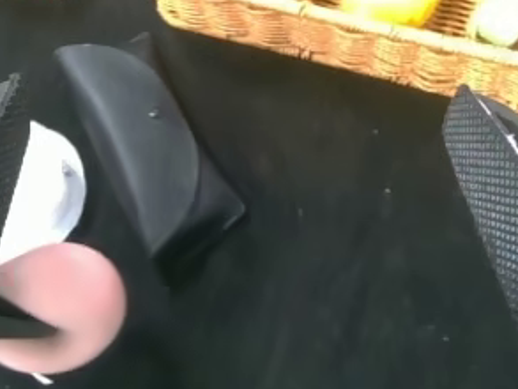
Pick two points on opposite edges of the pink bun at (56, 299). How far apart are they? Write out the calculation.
True span ≈ 6.9 cm
Edge pixels: (40, 372), (69, 243)
Span in the image = sqrt((69 - 40)^2 + (372 - 243)^2) = 132 px
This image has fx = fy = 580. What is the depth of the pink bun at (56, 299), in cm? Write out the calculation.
Depth = focal length * true span / span in the image = 580 * 6.9 / 132 = 30.3 cm
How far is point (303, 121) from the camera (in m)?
0.39
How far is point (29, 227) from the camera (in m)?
0.40
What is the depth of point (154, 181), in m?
0.37
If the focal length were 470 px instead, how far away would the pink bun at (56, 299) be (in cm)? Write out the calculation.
Depth = focal length * true span / span in the image = 470 * 6.9 / 132 = 24.6 cm
